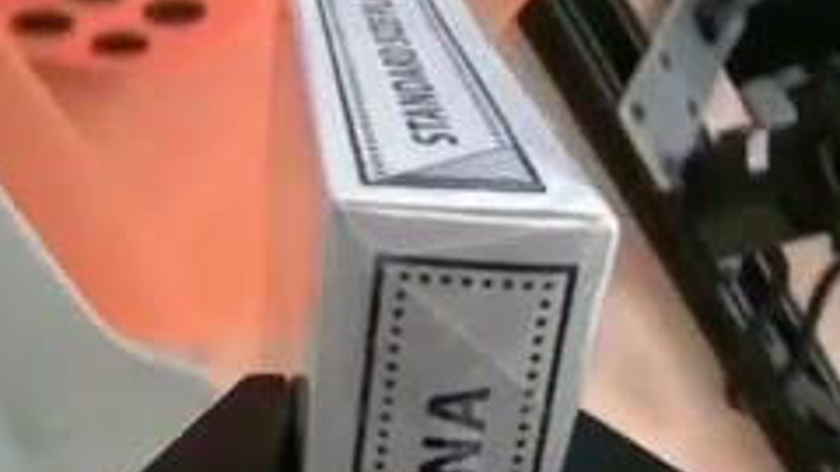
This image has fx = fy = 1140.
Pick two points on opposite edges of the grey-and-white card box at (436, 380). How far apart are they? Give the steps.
Physical size: about 1.9 cm
Edges: (311, 377), (580, 385)
Apparent size = sqrt((580 - 311)^2 + (385 - 377)^2) = 269 px
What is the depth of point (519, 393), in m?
0.077
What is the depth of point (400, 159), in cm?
7.8
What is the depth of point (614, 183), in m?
0.562
